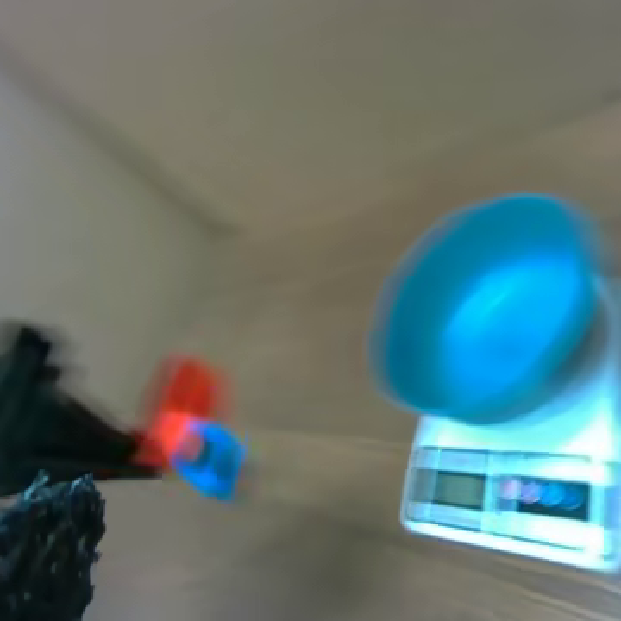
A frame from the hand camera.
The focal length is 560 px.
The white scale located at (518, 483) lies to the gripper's right.
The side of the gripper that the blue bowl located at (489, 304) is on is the right.
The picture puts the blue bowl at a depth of forty-five centimetres.
